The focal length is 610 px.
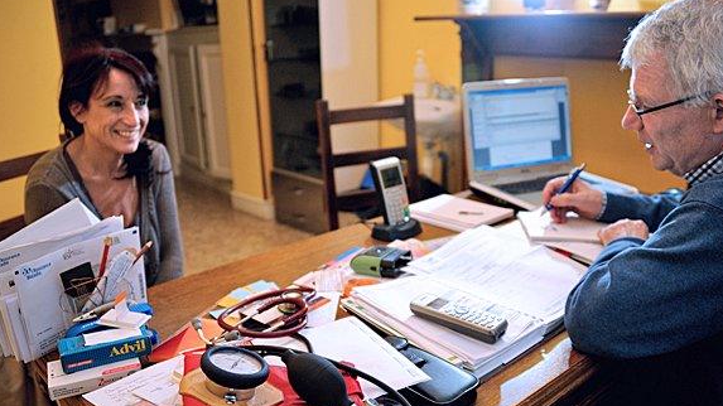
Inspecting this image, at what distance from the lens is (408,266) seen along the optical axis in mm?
1290

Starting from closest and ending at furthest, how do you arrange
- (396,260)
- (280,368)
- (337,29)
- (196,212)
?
(280,368) < (396,260) < (337,29) < (196,212)

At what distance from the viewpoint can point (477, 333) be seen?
3.22ft

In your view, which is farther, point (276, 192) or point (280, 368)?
point (276, 192)

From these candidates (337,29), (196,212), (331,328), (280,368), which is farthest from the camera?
(196,212)

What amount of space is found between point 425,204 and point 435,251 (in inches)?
15.9

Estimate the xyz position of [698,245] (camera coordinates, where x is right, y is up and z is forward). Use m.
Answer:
(0.49, -0.06, 0.89)

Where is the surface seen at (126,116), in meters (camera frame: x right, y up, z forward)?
(-0.63, 0.23, 1.67)

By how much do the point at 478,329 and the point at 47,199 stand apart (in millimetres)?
1107

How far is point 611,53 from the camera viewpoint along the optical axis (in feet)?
7.70

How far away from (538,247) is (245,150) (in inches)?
109

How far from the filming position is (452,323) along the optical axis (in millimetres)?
1011

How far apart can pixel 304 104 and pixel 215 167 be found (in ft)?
3.48

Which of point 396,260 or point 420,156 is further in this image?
point 420,156

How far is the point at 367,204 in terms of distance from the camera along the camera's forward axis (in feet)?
7.01

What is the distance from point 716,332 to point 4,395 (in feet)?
4.01

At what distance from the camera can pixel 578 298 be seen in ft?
3.28

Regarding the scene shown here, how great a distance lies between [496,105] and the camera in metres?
1.86

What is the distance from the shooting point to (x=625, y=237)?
1213 mm

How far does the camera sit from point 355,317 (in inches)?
43.2

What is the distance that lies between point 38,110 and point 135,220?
1.48 m

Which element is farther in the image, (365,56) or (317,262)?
(365,56)

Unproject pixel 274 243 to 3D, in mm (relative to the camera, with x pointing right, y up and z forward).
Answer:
(-495, -233, 3494)
